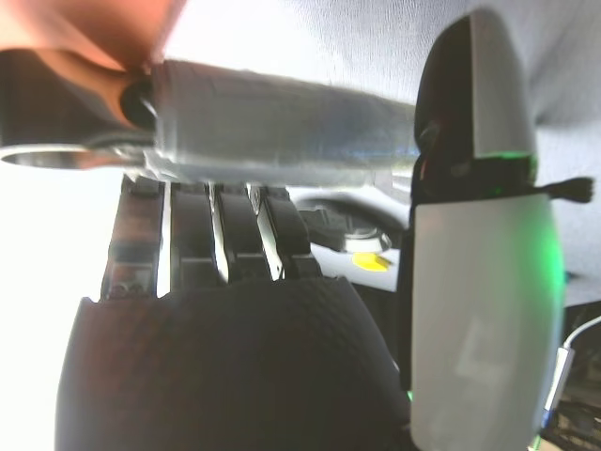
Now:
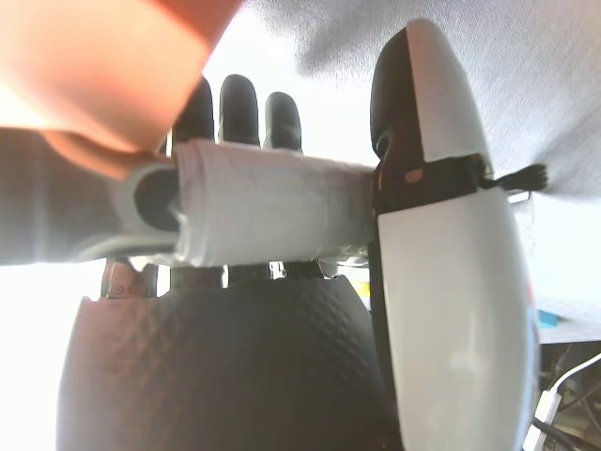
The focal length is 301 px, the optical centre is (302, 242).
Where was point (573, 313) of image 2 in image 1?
[585, 267]
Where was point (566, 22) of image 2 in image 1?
out of view
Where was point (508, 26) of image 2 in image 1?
out of view
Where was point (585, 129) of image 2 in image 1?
[563, 49]
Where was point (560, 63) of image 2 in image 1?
out of view
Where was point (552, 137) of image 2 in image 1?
[533, 63]
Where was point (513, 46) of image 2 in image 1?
out of view
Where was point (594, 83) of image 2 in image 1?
out of view
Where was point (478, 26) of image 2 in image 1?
out of view
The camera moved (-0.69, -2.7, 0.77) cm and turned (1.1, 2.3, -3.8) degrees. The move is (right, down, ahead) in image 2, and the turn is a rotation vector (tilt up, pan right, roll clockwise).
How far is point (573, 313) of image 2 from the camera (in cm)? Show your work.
In image 1: (585, 267)
Lens distortion: too large to triangulate
Estimated depth ≈ 33.9 cm
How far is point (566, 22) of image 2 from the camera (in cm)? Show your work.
In image 1: out of view, so can't triangulate
Estimated depth ≈ 9.2 cm
